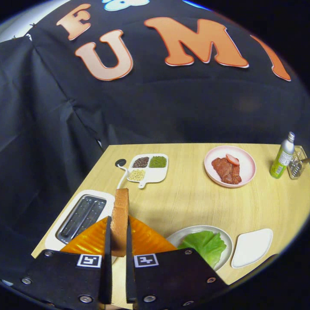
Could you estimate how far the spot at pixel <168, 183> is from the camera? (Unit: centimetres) I'd estimate 49.3 centimetres.
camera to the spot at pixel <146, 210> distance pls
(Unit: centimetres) It's roughly 41.7 centimetres from the lens.
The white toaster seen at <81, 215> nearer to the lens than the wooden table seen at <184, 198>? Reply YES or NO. YES
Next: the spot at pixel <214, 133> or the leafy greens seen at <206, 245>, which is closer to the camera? The leafy greens seen at <206, 245> is closer.
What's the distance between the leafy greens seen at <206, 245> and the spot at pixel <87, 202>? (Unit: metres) Roughly 0.311 metres.
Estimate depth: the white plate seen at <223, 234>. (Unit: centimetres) That's 27.3 centimetres.
